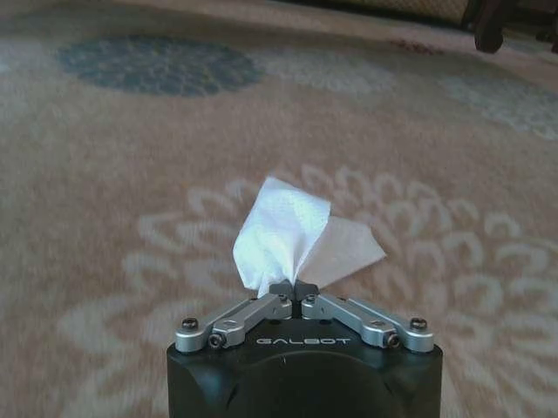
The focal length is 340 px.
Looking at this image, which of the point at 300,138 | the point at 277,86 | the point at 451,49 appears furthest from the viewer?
the point at 451,49

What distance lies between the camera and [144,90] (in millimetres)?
519

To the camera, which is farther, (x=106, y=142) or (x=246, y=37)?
(x=246, y=37)

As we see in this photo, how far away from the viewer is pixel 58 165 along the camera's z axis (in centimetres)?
33.7

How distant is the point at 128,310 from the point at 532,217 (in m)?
0.425

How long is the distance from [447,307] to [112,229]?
0.274m

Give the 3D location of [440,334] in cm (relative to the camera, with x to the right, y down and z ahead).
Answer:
(11.8, 8.9, 24.2)

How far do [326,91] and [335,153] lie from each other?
0.787 feet

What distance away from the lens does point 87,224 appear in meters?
0.281

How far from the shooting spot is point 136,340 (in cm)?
20.8

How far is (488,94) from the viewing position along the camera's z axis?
78.2 centimetres

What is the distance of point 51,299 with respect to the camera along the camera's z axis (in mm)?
222

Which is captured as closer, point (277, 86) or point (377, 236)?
point (377, 236)

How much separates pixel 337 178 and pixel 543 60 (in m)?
1.424

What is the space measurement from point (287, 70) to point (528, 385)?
2.111 feet

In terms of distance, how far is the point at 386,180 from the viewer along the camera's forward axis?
0.403 m

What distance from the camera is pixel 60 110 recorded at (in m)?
0.432

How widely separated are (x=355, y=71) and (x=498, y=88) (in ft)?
1.247

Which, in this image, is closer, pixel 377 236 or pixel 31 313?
pixel 31 313

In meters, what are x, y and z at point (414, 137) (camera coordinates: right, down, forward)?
(0.212, -0.113, 0.519)

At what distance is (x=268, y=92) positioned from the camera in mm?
584

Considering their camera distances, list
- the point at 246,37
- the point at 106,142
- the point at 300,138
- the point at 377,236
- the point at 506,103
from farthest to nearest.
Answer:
the point at 246,37 → the point at 506,103 → the point at 300,138 → the point at 106,142 → the point at 377,236

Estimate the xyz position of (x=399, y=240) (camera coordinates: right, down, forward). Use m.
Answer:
(0.116, 0.028, 0.319)
